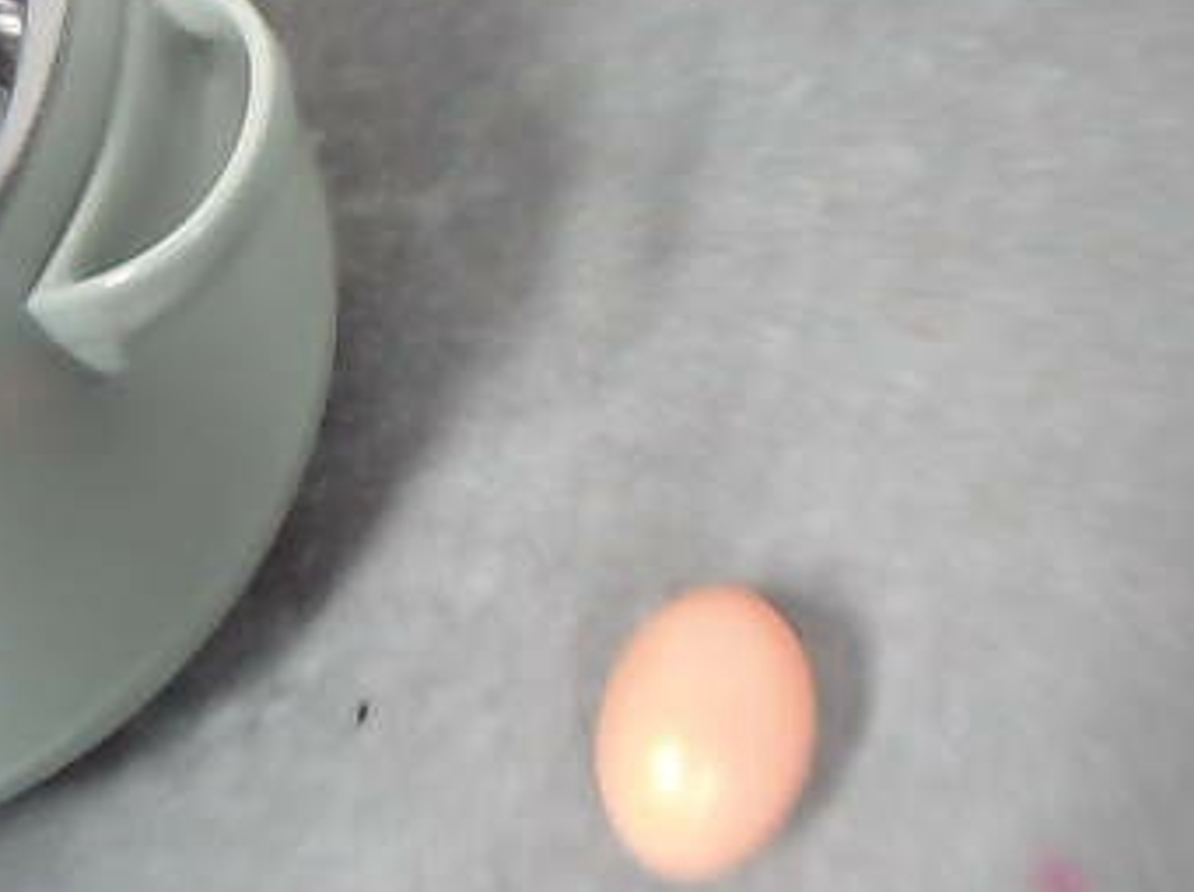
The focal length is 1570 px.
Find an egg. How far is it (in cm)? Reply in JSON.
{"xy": [702, 732], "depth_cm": 30.3}
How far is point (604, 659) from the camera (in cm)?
35.1
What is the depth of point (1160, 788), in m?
0.310
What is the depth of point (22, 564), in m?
0.295
